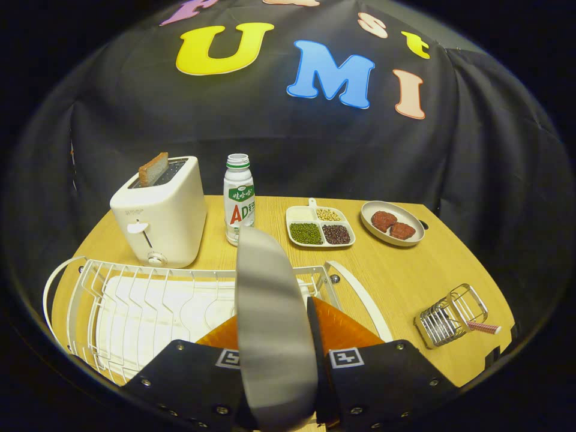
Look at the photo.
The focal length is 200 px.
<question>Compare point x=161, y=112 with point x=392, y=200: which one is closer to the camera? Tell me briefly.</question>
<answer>Closer: point x=161, y=112</answer>
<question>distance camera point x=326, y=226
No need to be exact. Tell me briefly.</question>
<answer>47cm, roughly.</answer>
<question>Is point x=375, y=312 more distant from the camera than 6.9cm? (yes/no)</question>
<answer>yes</answer>
